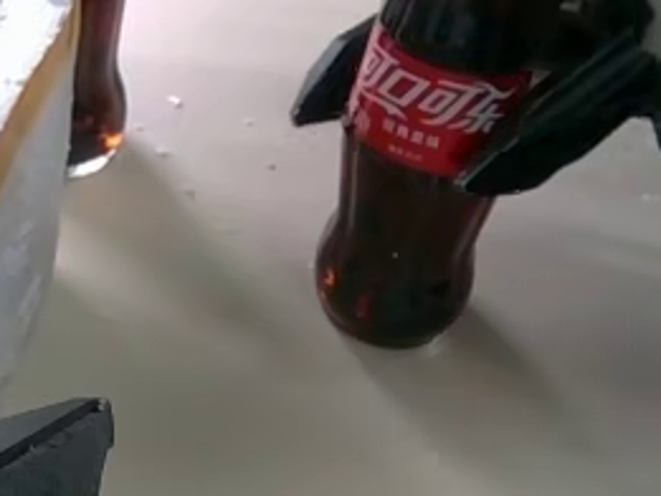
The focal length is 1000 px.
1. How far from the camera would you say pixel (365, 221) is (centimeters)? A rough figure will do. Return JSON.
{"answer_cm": 32}
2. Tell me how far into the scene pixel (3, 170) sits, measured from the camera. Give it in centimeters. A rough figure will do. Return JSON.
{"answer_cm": 22}
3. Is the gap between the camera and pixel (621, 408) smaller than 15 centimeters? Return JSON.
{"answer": false}
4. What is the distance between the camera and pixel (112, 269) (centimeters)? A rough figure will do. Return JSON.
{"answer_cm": 33}
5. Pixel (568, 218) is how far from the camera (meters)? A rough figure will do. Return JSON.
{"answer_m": 0.40}
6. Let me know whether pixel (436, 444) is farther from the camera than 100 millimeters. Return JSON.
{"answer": true}
